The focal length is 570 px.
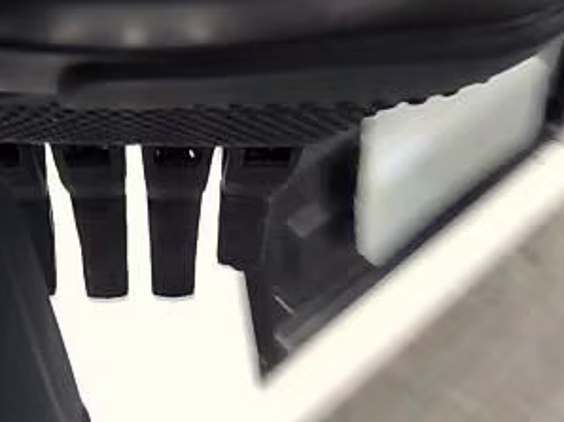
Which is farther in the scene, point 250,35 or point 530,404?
point 530,404

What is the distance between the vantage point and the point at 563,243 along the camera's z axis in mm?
864

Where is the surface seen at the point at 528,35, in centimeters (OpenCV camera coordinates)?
(2.6, -1.9, 6.9)

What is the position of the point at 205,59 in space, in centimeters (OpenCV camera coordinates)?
(-0.8, -1.6, 5.9)

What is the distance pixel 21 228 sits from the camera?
0.198ft

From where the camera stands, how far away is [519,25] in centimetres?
6.7

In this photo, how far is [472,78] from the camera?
0.236ft

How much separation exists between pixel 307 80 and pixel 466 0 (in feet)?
0.055

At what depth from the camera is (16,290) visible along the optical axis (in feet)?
0.189

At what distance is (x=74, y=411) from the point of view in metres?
0.070

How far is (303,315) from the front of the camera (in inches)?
18.73

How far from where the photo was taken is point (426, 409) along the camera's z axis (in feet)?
2.269

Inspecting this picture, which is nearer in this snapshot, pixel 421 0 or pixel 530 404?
pixel 421 0

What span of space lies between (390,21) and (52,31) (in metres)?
0.034

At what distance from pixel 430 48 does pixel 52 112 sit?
4.7 centimetres

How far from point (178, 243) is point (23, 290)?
83 mm

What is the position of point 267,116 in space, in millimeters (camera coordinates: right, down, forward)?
(-2, -13, 83)

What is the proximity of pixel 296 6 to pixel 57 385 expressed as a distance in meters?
0.051

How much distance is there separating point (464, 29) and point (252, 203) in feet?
0.262

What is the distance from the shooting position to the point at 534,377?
715 mm
